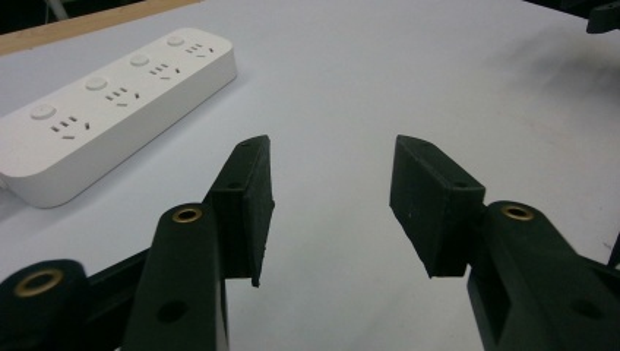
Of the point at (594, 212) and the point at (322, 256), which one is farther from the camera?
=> the point at (594, 212)
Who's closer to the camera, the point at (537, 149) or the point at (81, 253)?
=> the point at (81, 253)
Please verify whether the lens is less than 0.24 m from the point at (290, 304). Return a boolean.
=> true
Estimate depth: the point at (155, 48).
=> 0.284 m
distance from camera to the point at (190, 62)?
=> 0.274 m
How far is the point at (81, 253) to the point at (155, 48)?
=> 0.186 m
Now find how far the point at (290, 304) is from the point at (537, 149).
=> 0.248 m
